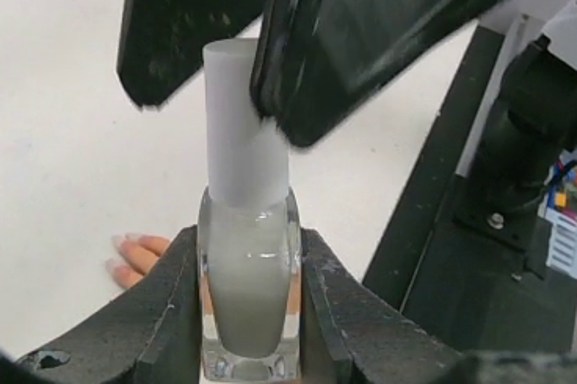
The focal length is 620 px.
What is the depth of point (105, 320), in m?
0.092
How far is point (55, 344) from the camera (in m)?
0.083
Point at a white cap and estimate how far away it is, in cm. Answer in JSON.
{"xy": [246, 149], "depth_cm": 11.7}
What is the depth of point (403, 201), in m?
0.556
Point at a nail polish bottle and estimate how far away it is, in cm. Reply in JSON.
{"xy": [246, 231], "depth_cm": 12.3}
